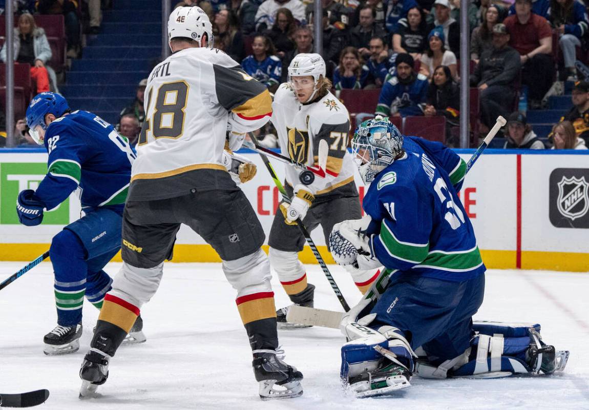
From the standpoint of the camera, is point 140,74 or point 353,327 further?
point 140,74

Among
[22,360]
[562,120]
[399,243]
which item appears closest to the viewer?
[399,243]

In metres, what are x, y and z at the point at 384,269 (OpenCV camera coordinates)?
(0.33, 0.24, 6.09)

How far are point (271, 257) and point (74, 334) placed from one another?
1.47m

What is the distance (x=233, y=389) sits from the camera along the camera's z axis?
570 cm

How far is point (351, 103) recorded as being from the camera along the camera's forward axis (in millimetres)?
12570

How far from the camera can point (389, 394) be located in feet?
17.9

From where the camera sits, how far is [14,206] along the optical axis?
487 inches

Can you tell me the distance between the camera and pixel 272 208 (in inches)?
479

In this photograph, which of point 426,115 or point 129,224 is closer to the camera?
point 129,224

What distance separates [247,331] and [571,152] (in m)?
6.29

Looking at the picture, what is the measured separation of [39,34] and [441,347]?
25.8 feet

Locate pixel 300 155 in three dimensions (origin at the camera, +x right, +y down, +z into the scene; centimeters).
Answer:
(3, -24, 812)

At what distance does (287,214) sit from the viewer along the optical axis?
7595mm

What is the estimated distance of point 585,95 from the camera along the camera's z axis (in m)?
11.9

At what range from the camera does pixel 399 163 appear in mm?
5630

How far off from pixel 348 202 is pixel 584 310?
1.58 m

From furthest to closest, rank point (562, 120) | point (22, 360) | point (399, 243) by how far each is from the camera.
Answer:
point (562, 120), point (22, 360), point (399, 243)

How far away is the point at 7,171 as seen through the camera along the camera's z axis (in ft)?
40.5

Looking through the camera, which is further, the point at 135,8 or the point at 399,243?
the point at 135,8

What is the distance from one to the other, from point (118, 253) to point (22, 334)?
5097mm

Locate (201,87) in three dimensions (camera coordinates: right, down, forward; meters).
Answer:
(-0.30, -0.38, 5.42)

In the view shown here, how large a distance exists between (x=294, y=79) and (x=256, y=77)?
5228 millimetres
